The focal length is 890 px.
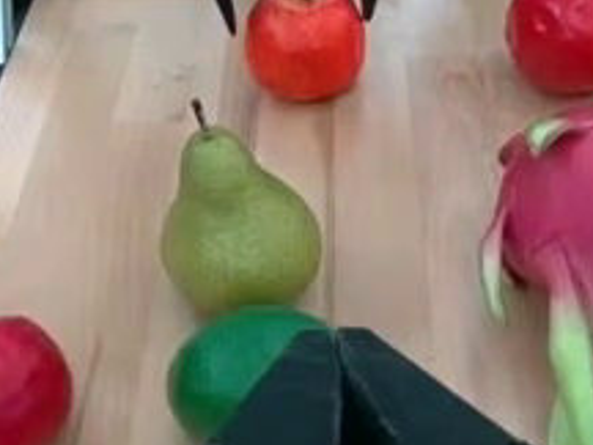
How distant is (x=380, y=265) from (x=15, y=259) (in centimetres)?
19.8

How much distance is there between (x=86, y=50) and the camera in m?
0.61

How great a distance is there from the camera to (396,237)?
18.59 inches

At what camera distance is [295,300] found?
434 millimetres

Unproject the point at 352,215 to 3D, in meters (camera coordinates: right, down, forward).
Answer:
(0.029, -0.004, 0.485)

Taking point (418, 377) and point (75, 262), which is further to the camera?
point (75, 262)

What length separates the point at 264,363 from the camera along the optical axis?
1.170ft

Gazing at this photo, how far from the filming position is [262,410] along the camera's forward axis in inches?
3.19

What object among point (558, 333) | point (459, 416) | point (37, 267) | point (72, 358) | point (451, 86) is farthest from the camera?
point (451, 86)

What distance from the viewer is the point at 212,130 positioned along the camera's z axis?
40.0cm

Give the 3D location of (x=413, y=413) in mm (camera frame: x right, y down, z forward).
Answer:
(10, 17, 81)

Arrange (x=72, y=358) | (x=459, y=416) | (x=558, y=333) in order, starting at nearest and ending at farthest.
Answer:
(x=459, y=416) < (x=558, y=333) < (x=72, y=358)

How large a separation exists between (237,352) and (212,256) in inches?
2.30

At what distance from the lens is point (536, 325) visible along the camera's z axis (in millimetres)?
428

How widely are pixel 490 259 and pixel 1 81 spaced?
36.8cm

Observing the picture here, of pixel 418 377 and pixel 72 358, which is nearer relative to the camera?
pixel 418 377

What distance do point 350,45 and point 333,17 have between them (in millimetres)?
20

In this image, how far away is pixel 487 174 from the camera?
499 mm

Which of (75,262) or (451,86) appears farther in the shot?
(451,86)

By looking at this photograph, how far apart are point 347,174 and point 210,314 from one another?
13.1cm

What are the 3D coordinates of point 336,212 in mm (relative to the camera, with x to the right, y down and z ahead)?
(21, -5, 488)

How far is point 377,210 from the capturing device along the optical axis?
48.7 cm

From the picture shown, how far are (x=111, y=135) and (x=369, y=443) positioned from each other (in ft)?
1.58
